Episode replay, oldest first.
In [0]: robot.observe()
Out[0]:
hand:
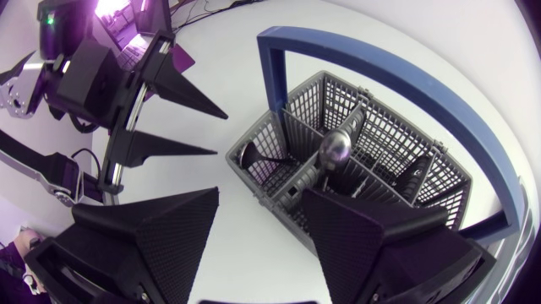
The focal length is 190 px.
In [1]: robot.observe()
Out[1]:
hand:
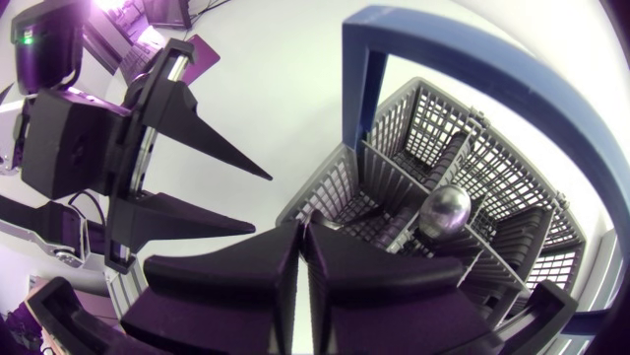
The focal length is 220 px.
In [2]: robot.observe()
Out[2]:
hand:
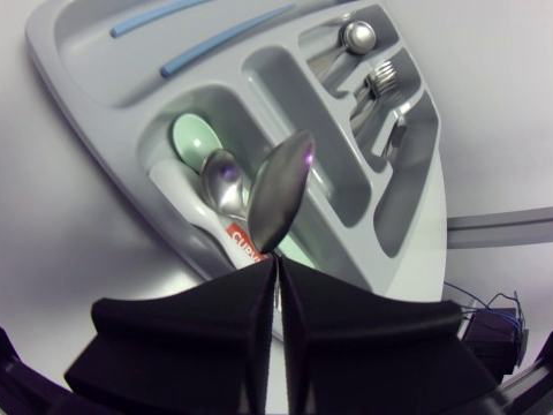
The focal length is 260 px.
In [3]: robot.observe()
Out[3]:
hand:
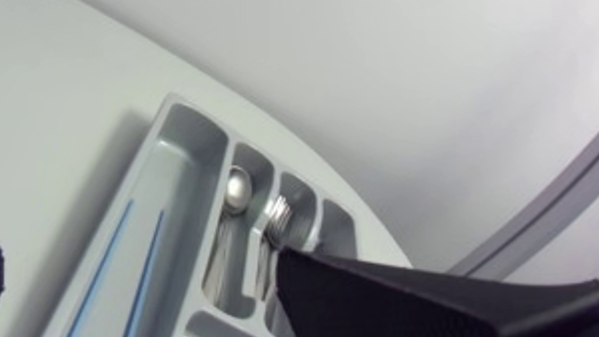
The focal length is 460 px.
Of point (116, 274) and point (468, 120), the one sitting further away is point (468, 120).
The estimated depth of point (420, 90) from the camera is 0.775m.
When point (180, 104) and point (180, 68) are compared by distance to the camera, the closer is point (180, 104).
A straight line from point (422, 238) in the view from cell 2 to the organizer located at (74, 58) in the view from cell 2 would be 0.446m long.
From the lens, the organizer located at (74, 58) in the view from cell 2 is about 0.094m away.
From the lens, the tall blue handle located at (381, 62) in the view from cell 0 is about 0.065m away.
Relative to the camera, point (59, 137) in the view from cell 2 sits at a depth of 0.095m.
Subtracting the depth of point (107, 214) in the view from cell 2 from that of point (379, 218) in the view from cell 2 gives 0.128m.
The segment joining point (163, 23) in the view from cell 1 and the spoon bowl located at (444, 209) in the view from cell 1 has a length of 1.045m.
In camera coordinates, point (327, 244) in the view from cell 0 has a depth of 0.077m.
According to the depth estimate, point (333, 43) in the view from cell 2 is 0.248m from the camera.
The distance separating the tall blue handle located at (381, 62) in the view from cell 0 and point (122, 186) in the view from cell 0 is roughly 0.209m.
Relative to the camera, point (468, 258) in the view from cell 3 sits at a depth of 0.728m.
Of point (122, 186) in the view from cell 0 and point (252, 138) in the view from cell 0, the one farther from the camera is point (252, 138) in the view from cell 0.
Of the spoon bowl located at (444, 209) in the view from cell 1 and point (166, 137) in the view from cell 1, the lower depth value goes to the spoon bowl located at (444, 209) in the view from cell 1.
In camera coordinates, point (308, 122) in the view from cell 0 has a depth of 0.258m.
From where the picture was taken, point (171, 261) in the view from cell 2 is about 0.132m away.
